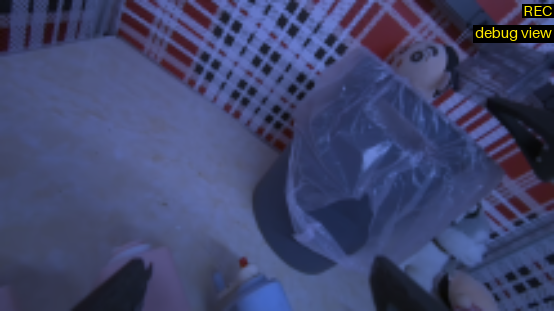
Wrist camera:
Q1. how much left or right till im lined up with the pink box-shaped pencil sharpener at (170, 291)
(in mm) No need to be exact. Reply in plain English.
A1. Maybe 68 millimetres left.

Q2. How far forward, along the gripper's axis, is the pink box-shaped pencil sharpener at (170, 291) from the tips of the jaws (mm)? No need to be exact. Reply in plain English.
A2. 49 millimetres forward.

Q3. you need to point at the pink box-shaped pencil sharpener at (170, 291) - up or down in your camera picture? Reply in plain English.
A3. That's a move down.

